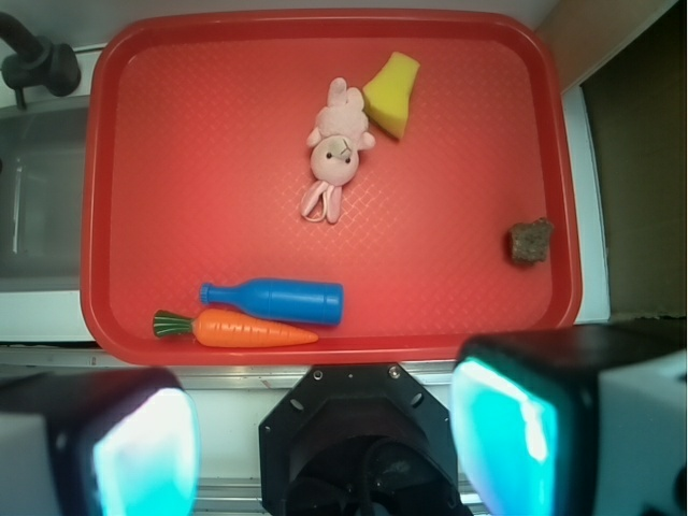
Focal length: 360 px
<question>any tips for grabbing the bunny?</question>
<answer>It looks soft, so close gently around its body or head and avoid pulling on the ears.</answer>
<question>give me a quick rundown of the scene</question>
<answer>A red tray sits next to a toy-like sink, with several small items spread out on it. There's a plush toy, a yellow foam-like piece, a bottle, a toy carrot and a rough brown chunk. The gripper's fingers show at the bottom of the view, with bright cyan-lit surfaces.</answer>
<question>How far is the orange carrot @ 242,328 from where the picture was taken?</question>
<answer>The orange carrot @ 242,328 has a depth from the camera of 27 cm.</answer>
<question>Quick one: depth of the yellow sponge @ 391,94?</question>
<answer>The yellow sponge @ 391,94 appears at a camera distance of 28 cm.</answer>
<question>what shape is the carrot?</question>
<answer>It's long and tapered, narrowing to a point at the end opposite the green top.</answer>
